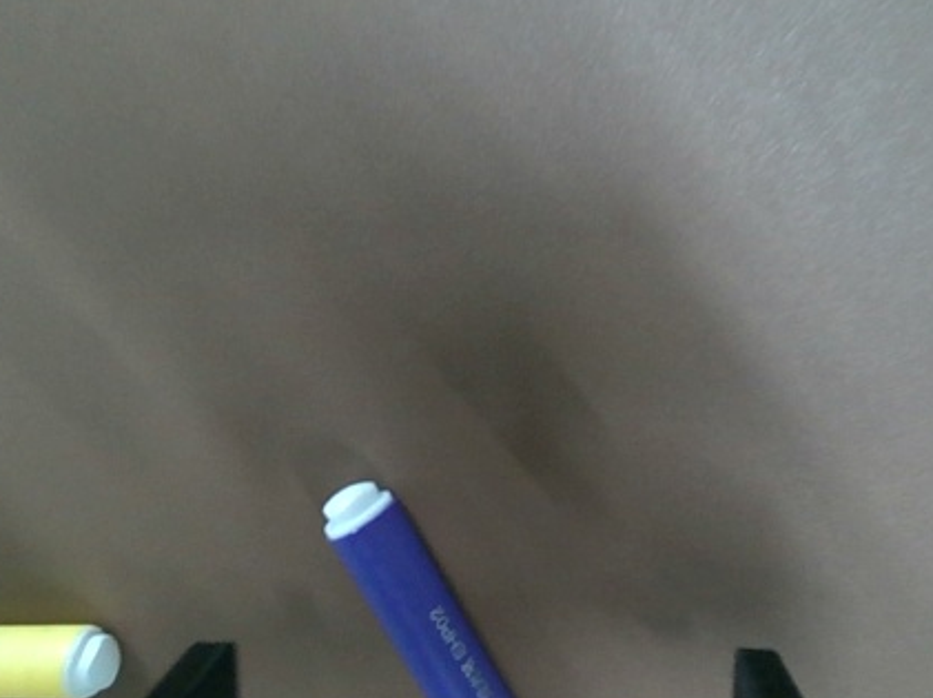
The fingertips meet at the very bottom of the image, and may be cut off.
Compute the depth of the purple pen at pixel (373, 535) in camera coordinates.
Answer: 17.1 centimeters
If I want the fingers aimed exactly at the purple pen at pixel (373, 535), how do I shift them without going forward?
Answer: Left 2.3 centimeters, up 2.4 centimeters
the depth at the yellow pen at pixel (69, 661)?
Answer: 18.2 centimeters
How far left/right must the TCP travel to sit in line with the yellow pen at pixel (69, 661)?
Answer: Left 9.1 centimeters
